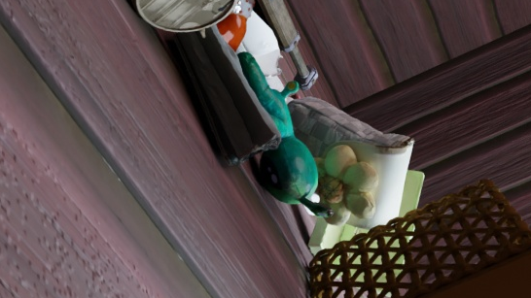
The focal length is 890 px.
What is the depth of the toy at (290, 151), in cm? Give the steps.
Opposite edges: (250, 53), (289, 204)
Actual span ≈ 16.1 cm
Span in pixels = √((289 − 250)² + (204 − 53)²) = 156 px
Distance = focal length × actual span / span in pixels = 890 × 16.1 / 156 = 91.9 cm
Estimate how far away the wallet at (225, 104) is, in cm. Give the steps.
Opposite edges: (194, 32), (252, 155)
Actual span ≈ 12.1 cm
Span in pixels = √((252 − 194)² + (155 − 32)²) = 136 px
Distance = focal length × actual span / span in pixels = 890 × 12.1 / 136 = 79.2 cm
